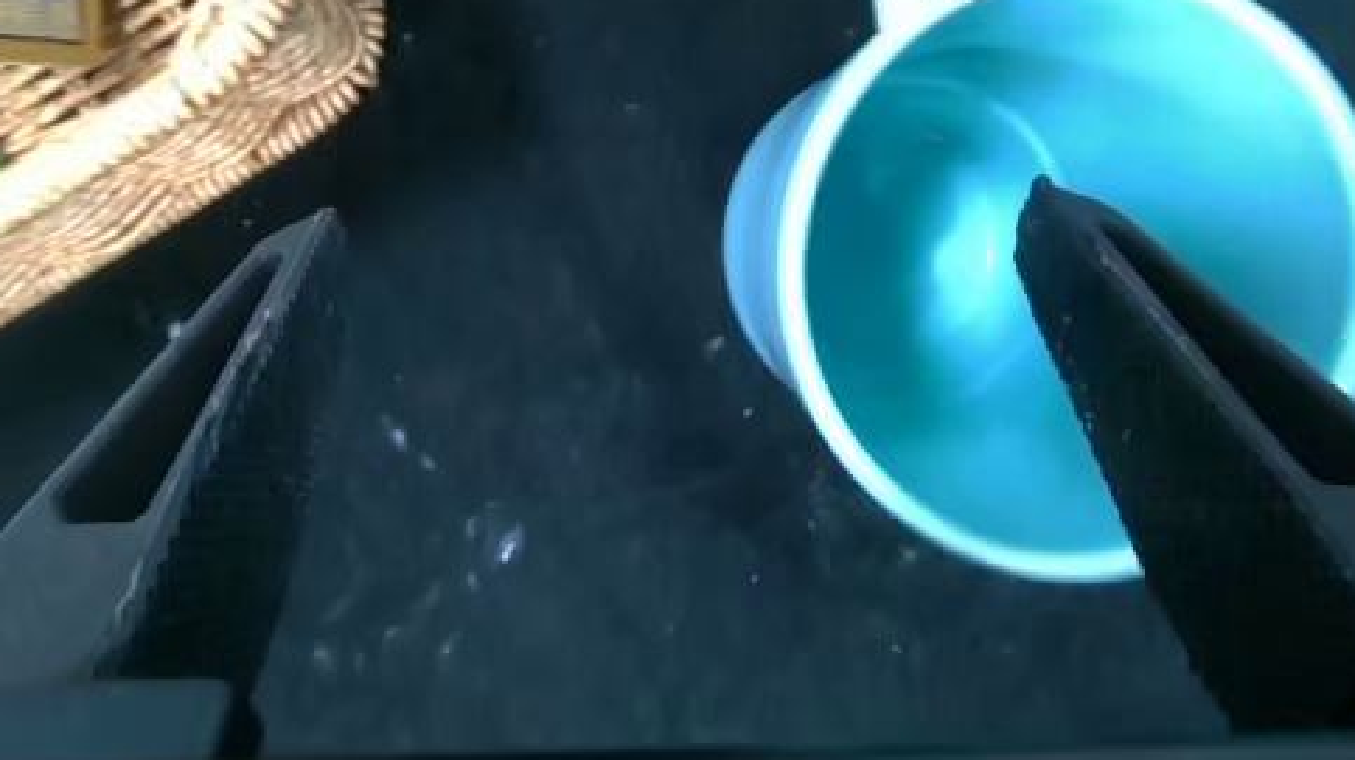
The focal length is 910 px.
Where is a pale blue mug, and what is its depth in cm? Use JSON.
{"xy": [924, 290], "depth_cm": 20.3}
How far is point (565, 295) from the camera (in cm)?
21.1
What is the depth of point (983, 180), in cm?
19.8
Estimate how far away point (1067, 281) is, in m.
0.11
